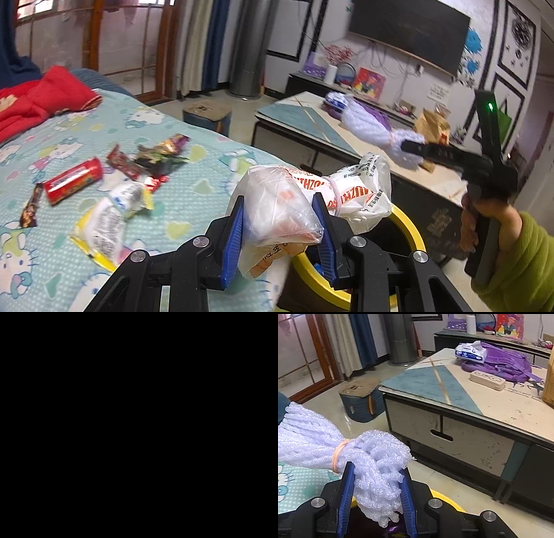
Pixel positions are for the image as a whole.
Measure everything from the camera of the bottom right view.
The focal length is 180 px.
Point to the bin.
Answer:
(461, 511)

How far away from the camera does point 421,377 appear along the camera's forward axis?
0.84 meters

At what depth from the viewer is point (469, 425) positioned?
62.9 cm

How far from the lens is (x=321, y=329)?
1.70 m

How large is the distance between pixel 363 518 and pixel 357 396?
1.02 meters

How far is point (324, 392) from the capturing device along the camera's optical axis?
1885 mm

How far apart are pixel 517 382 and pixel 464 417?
1.195ft

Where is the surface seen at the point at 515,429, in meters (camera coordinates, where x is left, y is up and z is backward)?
(-0.314, -0.012, -0.512)

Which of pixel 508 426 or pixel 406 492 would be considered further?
pixel 508 426

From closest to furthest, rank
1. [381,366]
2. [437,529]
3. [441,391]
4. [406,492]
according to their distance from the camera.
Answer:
[437,529] → [406,492] → [441,391] → [381,366]

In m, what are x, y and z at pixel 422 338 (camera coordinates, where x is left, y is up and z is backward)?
(-0.133, 1.165, -2.276)

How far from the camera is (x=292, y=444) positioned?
5.04 inches

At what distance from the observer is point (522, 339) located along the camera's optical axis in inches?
57.24

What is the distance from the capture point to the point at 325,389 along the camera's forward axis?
6.367 feet

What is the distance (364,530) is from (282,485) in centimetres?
19.1

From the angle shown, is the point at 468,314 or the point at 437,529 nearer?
the point at 437,529

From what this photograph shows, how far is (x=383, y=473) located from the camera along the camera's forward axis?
10.3 cm

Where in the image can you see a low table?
(497, 412)

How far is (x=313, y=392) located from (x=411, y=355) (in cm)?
131.2
